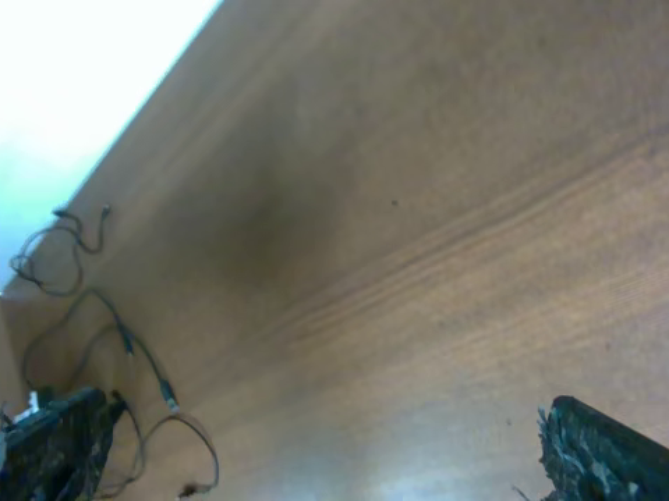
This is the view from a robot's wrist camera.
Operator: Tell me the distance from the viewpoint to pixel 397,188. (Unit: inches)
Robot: 17.0
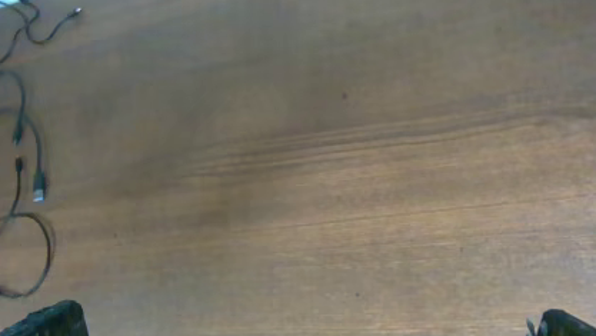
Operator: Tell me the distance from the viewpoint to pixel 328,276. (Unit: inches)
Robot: 17.8
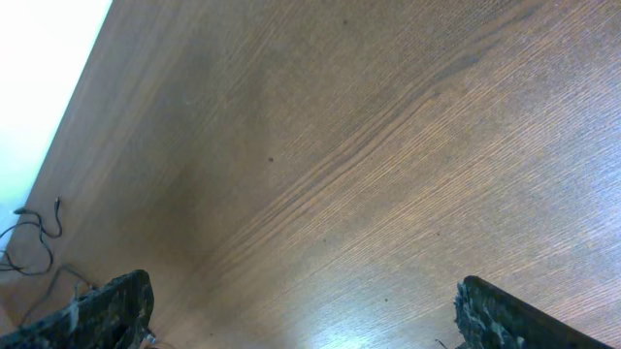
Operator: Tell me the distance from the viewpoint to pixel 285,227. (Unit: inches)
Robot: 16.1
